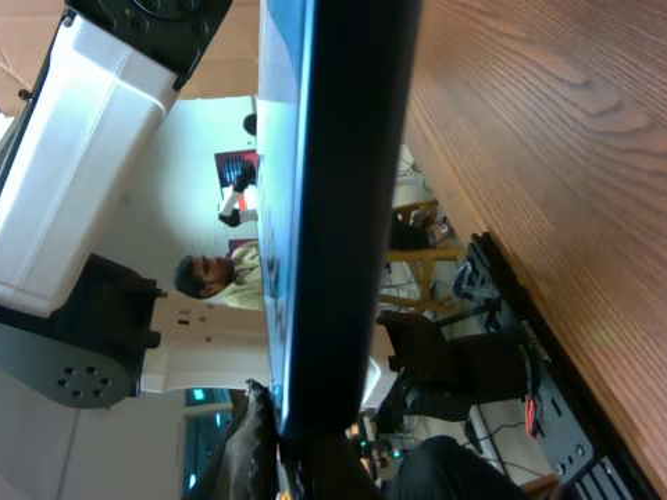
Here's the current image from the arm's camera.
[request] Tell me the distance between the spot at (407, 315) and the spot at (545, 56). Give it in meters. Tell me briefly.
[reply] The spot at (407, 315) and the spot at (545, 56) are 0.252 m apart.
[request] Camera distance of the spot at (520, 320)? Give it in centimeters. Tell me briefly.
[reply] In this image, the depth of the spot at (520, 320) is roughly 43.8 cm.
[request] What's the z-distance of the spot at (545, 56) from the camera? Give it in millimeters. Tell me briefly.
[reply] Looking through the camera, the spot at (545, 56) is about 396 mm away.
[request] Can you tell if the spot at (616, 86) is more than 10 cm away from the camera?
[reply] Yes
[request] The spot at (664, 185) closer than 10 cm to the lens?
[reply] No
